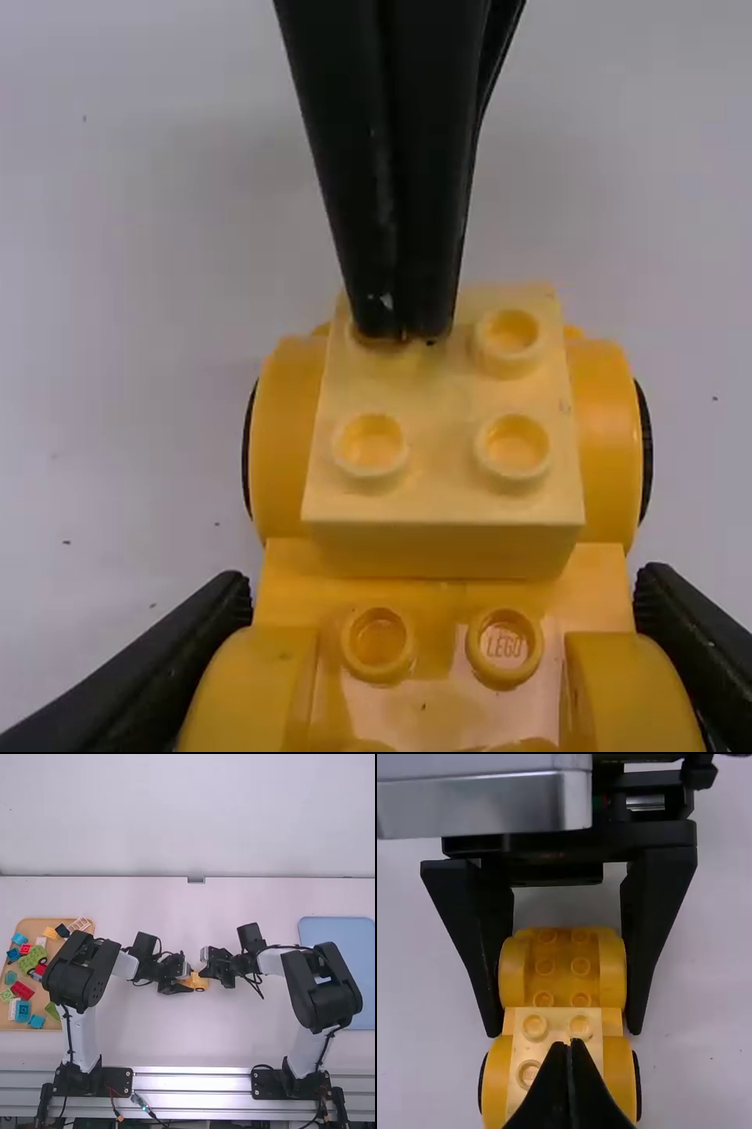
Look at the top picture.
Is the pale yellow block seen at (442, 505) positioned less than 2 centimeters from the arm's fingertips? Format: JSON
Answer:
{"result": false}
